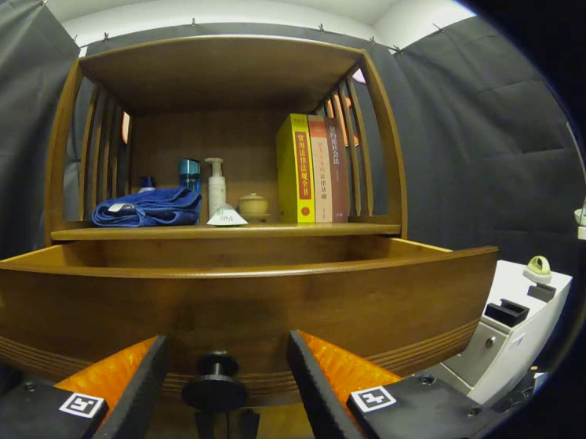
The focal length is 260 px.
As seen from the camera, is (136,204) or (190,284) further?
(136,204)

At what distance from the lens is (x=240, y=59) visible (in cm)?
43.2

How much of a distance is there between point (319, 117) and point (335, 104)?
89mm

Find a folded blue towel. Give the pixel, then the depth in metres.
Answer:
(147, 208), 0.386 metres

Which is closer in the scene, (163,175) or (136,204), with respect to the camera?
(136,204)

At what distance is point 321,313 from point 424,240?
1280 millimetres

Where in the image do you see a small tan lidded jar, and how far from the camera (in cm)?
(253,205), 61.3 cm

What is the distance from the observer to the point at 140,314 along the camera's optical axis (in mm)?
131

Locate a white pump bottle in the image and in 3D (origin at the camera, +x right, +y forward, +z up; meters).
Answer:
[216, 186], at (-0.193, 0.632, 0.100)

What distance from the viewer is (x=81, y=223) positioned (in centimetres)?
35.8

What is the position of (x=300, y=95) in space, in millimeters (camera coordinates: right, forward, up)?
(44, 635, 391)

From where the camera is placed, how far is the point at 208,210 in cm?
65.1

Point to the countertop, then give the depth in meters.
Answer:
(227, 230), 0.327 meters

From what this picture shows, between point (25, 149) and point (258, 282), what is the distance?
1.052 metres

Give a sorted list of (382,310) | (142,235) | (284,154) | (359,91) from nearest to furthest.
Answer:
(382,310) → (142,235) → (284,154) → (359,91)

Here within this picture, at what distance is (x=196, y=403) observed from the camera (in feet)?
0.318

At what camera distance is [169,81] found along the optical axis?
47.0 cm

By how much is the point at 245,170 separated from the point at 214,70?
1.076 ft

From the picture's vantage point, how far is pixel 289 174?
593 mm

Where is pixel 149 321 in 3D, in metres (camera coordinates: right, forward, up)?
(-0.088, 0.132, -0.075)

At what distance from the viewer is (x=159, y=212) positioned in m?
0.393
